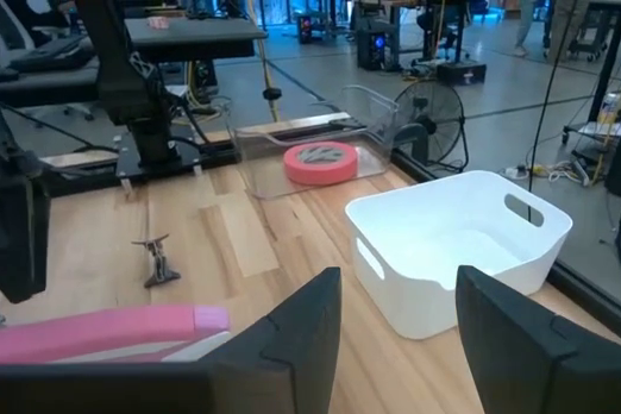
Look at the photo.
**I need the distance between the fingertips and the white bin seen at [457, 243]. [millimetres] Answer in a sentence.**
The straight-line distance between the gripper tips and the white bin seen at [457, 243] is 377 mm.

